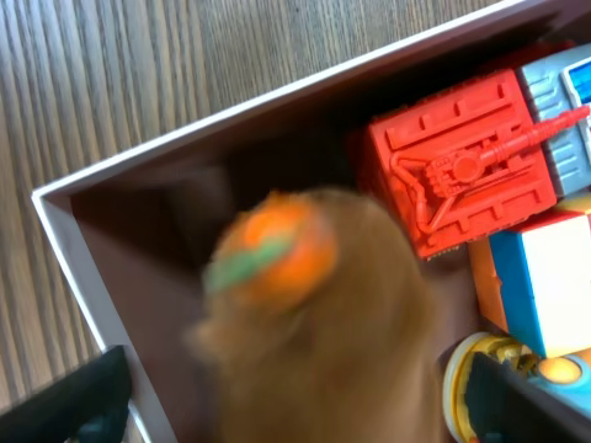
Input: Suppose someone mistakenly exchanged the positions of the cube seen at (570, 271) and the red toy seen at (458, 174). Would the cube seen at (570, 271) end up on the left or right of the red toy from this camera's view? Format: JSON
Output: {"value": "left"}
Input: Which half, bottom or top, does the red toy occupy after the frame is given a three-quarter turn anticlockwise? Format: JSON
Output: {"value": "bottom"}
